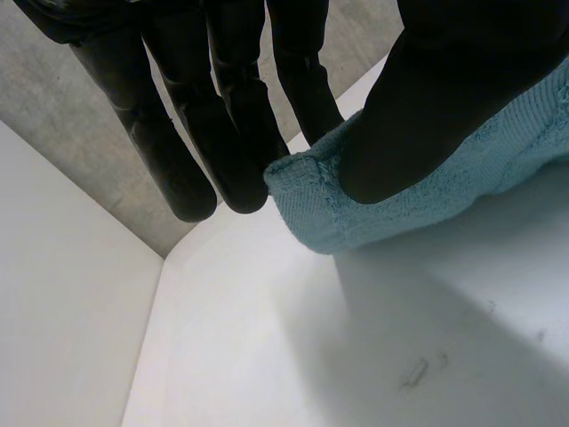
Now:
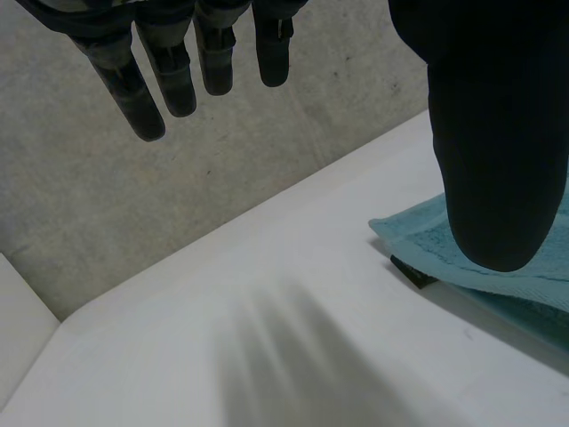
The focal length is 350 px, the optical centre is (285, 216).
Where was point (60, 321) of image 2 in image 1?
[163, 258]
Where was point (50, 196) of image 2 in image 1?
[127, 151]
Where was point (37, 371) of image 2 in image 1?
[162, 292]
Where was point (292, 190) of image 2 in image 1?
[343, 98]
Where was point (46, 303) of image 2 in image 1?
[148, 245]
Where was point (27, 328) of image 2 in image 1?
[142, 264]
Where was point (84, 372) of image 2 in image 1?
[203, 280]
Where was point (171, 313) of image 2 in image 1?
[261, 222]
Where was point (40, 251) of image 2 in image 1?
[132, 201]
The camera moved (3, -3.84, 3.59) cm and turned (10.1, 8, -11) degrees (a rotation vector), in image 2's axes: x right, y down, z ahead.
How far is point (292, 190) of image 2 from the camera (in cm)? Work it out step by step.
Match in image 1: (343, 98)
Lens distortion: small
With the camera's turn undone = (343, 98) rotated by (-10.1, -8, 11) degrees = (307, 172)
Shift in y = 172 - 190 = -18 px
Pixels from centre = 172 - 216 = -44 px
Depth = (focal length * move down - pixels from centre * move ahead) / shift = (350 * (-3.84) - (-44) * 3.59) / (-18) = (-1344 - (-157.96)) / (-18) = -1186.04 / (-18) = 65.9 cm
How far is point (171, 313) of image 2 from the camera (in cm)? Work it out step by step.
Match in image 1: (261, 222)
Lens distortion: small
With the camera's turn undone = (261, 222) rotated by (-10.1, -8, 11) degrees = (204, 275)
Shift in y = 275 - 313 = -38 px
Pixels from centre = 275 - 216 = 59 px
Depth = (focal length * move down - pixels from centre * move ahead) / shift = (350 * (-3.84) - 59 * 3.59) / (-38) = (-1344 - 211.81) / (-38) = -1555.81 / (-38) = 40.9 cm
